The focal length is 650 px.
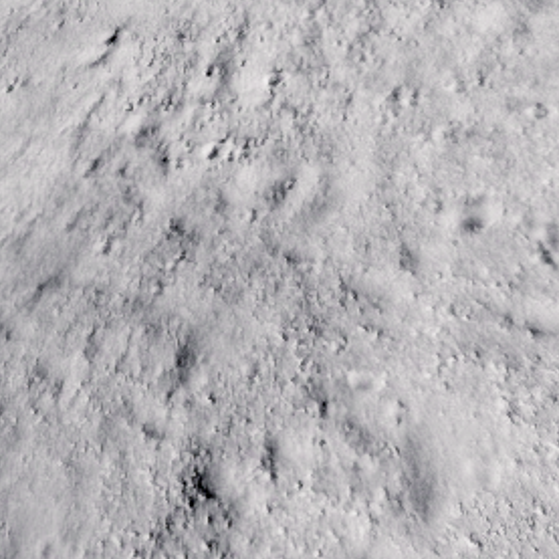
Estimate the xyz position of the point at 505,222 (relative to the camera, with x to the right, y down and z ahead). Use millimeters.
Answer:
(3525, -966, 11585)

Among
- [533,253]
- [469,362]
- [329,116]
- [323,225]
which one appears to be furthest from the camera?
[329,116]

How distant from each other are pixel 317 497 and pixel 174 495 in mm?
2079

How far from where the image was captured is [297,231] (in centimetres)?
1275

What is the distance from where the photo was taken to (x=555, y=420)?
30.3 ft

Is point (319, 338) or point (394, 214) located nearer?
point (319, 338)

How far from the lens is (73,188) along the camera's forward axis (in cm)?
1525

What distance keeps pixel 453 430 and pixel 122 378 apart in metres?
5.30

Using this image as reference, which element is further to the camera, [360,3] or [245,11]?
[245,11]

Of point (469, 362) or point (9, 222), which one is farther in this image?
point (9, 222)

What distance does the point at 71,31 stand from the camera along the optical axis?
20857 mm

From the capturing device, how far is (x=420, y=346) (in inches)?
413

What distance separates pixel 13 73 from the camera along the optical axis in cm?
1980

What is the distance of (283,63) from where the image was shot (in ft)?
54.5

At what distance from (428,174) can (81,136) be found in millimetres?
9066

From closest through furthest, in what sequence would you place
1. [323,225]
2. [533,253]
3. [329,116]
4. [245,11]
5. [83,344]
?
[533,253], [83,344], [323,225], [329,116], [245,11]

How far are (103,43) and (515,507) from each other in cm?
1732

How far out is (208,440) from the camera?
33.2ft

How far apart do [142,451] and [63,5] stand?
1878 cm

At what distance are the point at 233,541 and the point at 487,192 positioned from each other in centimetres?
725

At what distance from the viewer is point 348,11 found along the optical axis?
17.3 metres

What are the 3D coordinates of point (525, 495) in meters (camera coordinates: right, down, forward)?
(2.79, 2.54, 8.69)

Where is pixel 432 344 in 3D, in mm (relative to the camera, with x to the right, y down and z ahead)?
(2152, 932, 10452)
